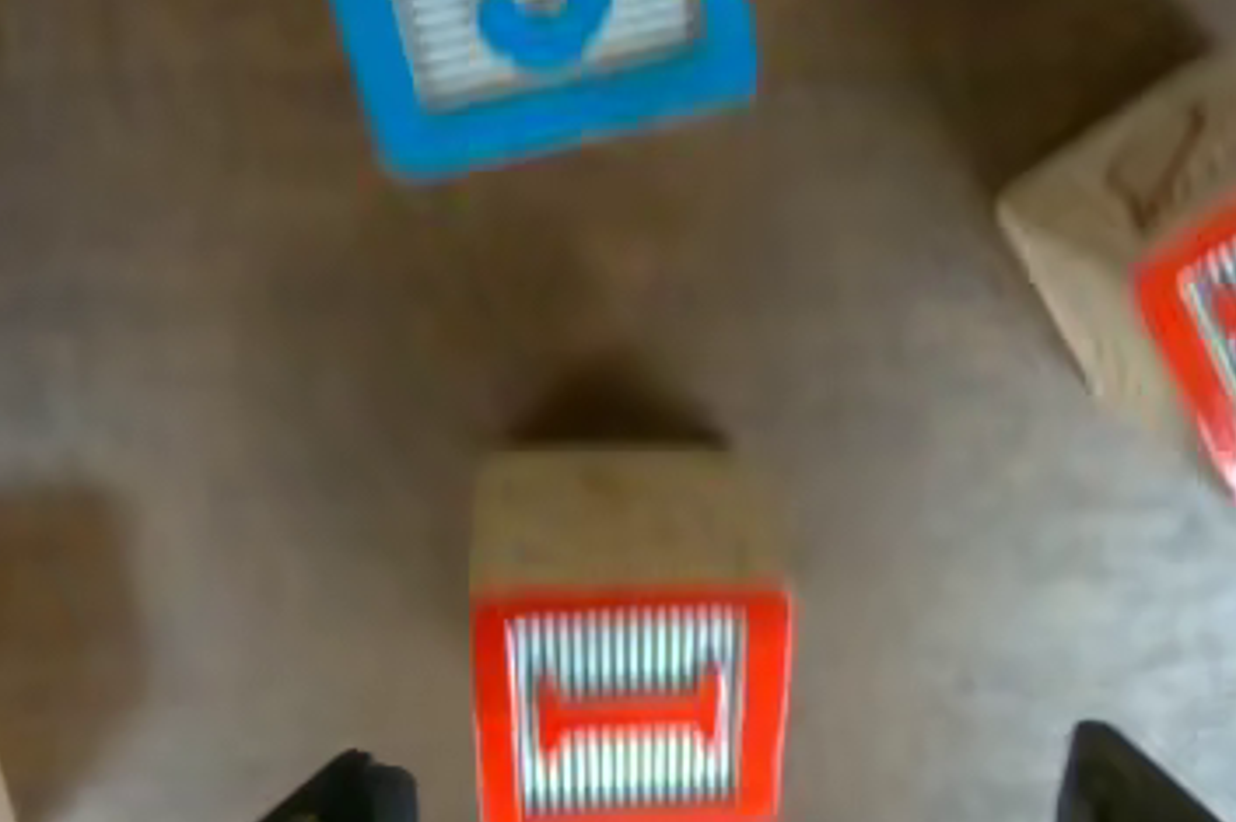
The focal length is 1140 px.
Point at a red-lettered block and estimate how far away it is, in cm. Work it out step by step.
Position in the image: (635, 606)
Opposite edges: (474, 648), (789, 648)
Size in pixels = 789 - 474 = 315 px
Actual size: about 2.9 cm
Distance from the camera = focal length * actual size / size in pixels = 1140 * 2.9 / 315 = 10.5 cm
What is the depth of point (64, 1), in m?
0.108
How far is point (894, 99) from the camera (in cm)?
12.1
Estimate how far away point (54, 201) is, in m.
0.114
